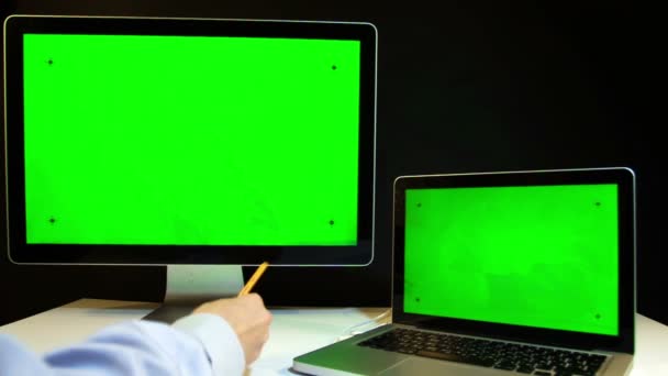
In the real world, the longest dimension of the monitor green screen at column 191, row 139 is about 50 centimeters.
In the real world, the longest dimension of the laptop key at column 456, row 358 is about 9 centimeters.
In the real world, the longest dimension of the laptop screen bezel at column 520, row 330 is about 30 centimeters.
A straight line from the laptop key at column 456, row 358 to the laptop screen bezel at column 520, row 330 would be 14 centimeters long.
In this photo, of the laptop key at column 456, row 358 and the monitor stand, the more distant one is the monitor stand.
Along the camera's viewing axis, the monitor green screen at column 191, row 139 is 112 centimeters out.
